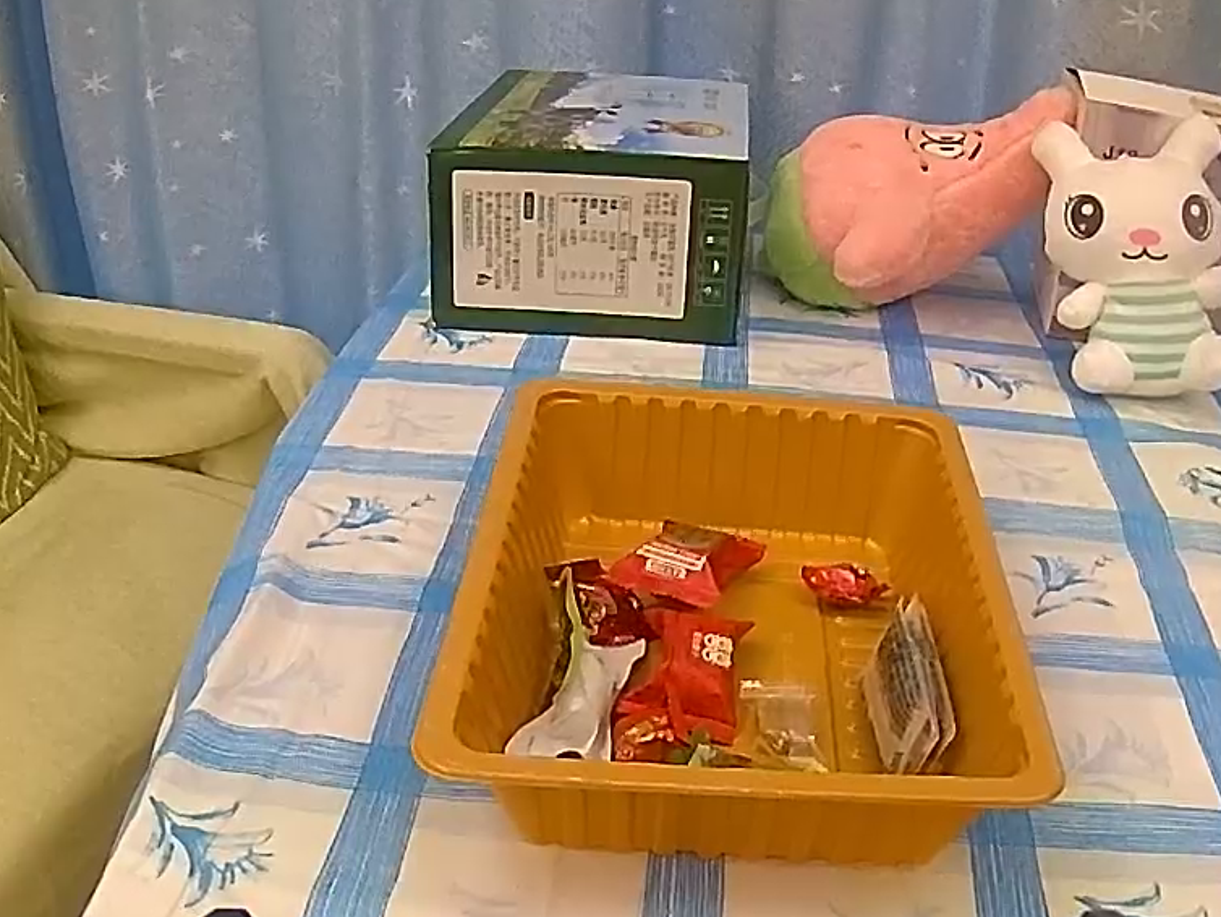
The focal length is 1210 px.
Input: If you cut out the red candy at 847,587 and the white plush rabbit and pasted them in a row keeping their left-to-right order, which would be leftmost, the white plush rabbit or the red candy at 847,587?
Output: The red candy
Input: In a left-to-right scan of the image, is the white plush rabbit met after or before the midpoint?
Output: After
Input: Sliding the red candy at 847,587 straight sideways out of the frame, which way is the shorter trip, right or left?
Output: Right
